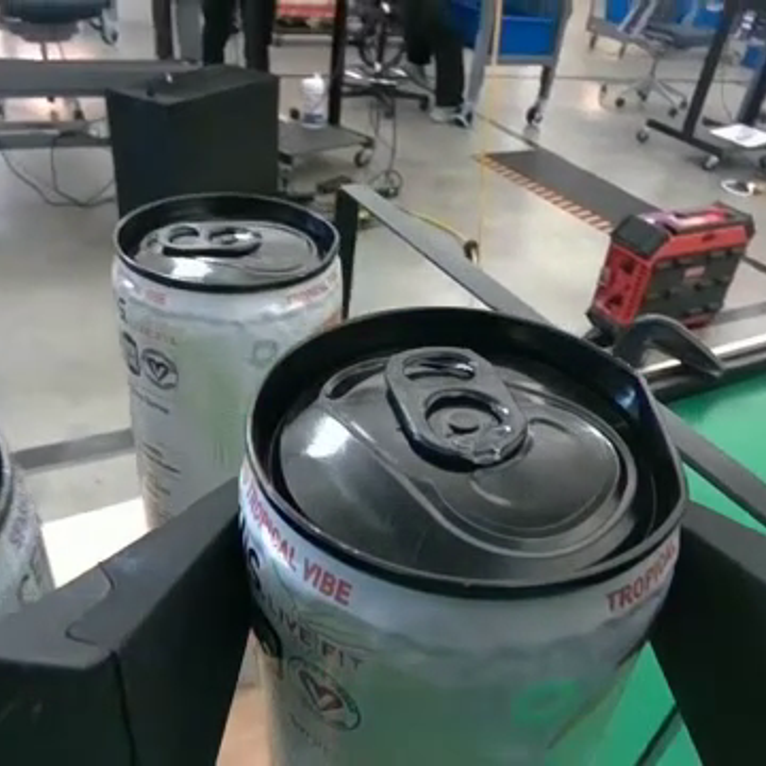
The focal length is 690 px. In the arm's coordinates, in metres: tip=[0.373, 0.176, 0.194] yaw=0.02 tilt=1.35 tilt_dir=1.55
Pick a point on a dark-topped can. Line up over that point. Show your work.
Dark-topped can: at (437, 460)
Spot straight below the gripper: (444, 511)
Offset right in the picture ≈ -0.007 m
Offset up in the picture ≈ -0.017 m, ignoring height (the point only appears above the landing spot because of the viewpoint)
Picture right, in the arm's axes = (cos(yaw), sin(yaw)) = (cos(0.02), sin(0.02)) = (1.000, 0.020)
Picture up, in the arm's axes = (-sin(yaw), cos(yaw)) = (-0.020, 1.000)
Move = offset right × picture right + offset up × picture up = -0.007 × (1.000, 0.020) + (-0.017) × (-0.020, 1.000) = (-0.007, -0.017) m
New position = tip + move = (0.373, 0.176) + (-0.007, -0.017) = (0.366, 0.159) m
Length of the move = √((-0.007)² + (-0.017)²) = 0.018 m
Lined up before moving (within 0.02 m)? 0.018 < 0.02, so yes
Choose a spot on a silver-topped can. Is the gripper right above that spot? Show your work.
Silver-topped can: at (226, 243)
Spot straight below the gripper: (444, 511)
Offset right in the picture ≈ -0.049 m
Offset up in the picture ≈ 0.079 m
Picture right, in the arm's axes = (cos(yaw), sin(yaw)) = (cos(0.02), sin(0.02)) = (1.000, 0.020)
Picture up, in the arm's axes = (-sin(yaw), cos(yaw)) = (-0.020, 1.000)
Move = offset right × picture right + offset up × picture up = -0.049 × (1.000, 0.020) + 0.079 × (-0.020, 1.000) = (-0.051, 0.078) m
New position = tip + move = (0.373, 0.176) + (-0.051, 0.078) = (0.322, 0.254) m
Length of the move = √((-0.051)² + 0.078²) = 0.093 m
Lined up (within 0.02 m)? 0.093 ≥ 0.02, so no
